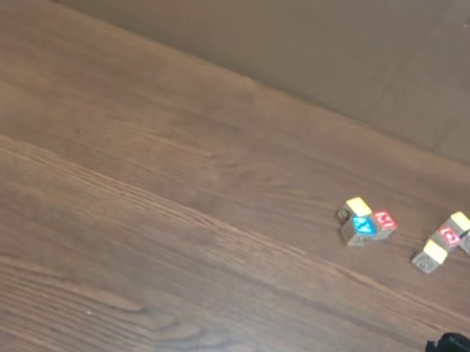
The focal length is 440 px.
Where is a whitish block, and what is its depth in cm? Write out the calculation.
Position in the image: (358, 229)
Endpoints: (344, 239), (373, 222)
Span in the image = √((373 - 344)² + (239 - 222)²) = 34 px
Physical span ≈ 4.8 cm
Depth = focal length · physical span / span in the image = 440 · 4.8 / 34 = 62.1 cm
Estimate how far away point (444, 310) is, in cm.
59.6
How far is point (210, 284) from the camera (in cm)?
52.7
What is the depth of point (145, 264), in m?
0.521
